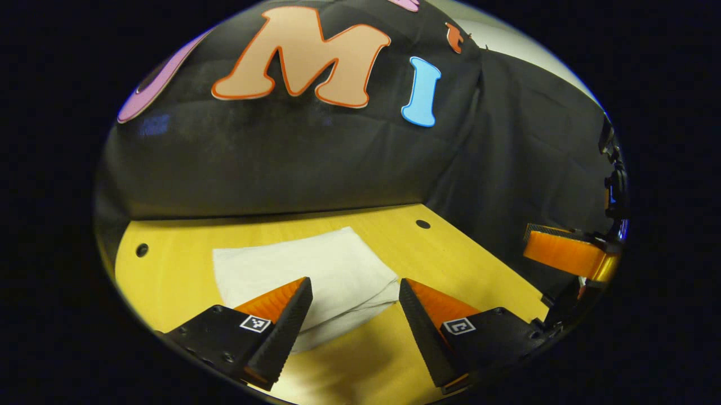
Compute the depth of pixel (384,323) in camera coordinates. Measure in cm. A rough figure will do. About 22 centimetres
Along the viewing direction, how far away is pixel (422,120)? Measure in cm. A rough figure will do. About 47 centimetres
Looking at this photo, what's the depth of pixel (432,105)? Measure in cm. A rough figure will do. About 46 centimetres
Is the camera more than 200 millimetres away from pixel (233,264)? Yes
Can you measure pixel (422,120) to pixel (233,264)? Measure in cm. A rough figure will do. About 63 centimetres
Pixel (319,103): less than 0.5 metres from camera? Yes
